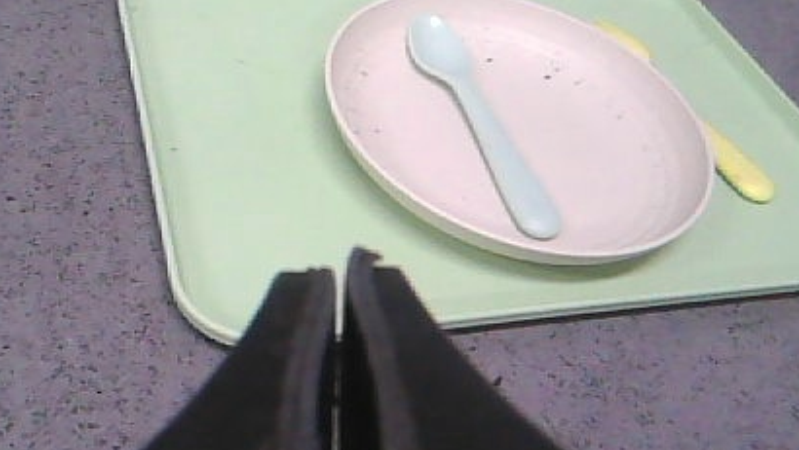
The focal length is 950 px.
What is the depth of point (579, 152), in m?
0.50
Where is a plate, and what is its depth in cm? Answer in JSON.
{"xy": [616, 147], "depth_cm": 50.7}
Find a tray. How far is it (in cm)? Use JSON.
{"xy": [262, 189], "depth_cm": 43.5}
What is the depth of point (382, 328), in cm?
10.2
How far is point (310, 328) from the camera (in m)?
0.10
